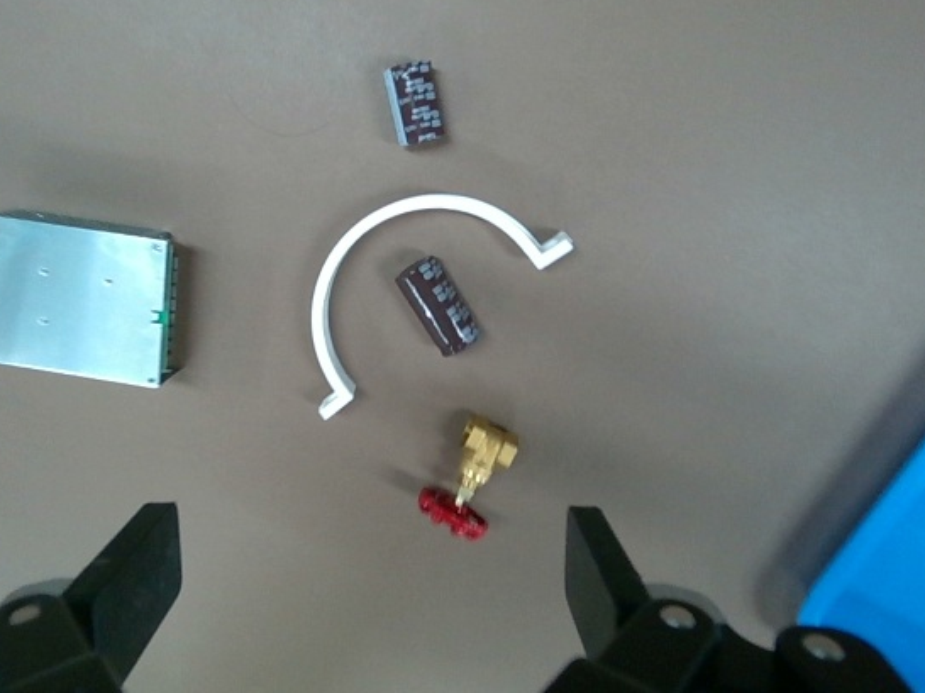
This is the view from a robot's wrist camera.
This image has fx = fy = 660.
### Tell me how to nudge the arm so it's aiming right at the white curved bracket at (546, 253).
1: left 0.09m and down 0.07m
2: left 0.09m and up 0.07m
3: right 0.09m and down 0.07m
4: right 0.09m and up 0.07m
4

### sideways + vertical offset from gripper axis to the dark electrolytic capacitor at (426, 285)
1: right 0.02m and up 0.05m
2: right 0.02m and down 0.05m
1

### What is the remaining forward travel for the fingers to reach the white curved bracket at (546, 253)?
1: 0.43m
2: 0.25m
2

